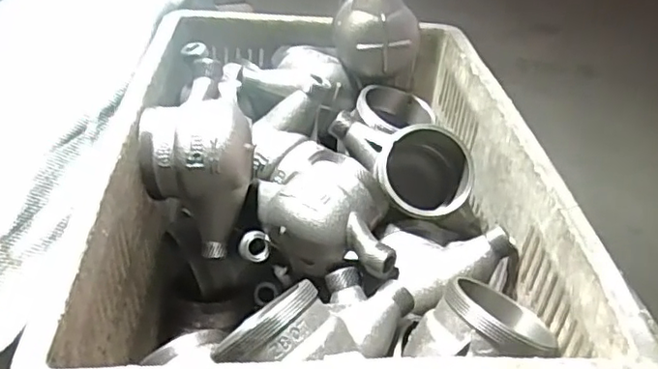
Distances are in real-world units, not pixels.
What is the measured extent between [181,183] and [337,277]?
5.63 inches

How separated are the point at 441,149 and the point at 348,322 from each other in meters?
0.188

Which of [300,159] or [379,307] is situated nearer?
[379,307]

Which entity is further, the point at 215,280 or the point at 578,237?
the point at 215,280

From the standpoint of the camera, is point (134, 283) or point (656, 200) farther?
point (656, 200)

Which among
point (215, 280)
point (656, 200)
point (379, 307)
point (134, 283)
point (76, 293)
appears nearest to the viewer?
point (76, 293)

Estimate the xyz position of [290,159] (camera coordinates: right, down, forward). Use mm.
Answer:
(-35, -22, 549)

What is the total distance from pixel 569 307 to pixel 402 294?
10.7 cm

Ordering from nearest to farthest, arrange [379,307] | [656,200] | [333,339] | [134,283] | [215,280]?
1. [333,339]
2. [379,307]
3. [134,283]
4. [215,280]
5. [656,200]

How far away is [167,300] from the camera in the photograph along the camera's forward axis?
0.552 meters

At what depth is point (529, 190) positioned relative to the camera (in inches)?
17.98

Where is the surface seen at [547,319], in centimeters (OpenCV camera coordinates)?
(15.0, 9.3, 41.6)

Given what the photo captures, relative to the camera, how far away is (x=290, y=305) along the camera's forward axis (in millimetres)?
362

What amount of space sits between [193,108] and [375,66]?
20.6 centimetres

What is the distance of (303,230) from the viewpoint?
463 mm

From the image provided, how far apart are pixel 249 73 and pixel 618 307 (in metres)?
0.385

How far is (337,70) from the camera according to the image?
0.619m

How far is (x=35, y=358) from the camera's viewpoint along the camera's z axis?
283 millimetres

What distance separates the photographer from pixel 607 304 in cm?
34.5

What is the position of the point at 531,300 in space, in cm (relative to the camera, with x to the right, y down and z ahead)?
(14.9, 8.6, 44.4)

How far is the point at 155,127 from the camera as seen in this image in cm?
47.2

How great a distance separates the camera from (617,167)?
1.701 metres

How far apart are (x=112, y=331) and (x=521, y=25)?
267.8 cm
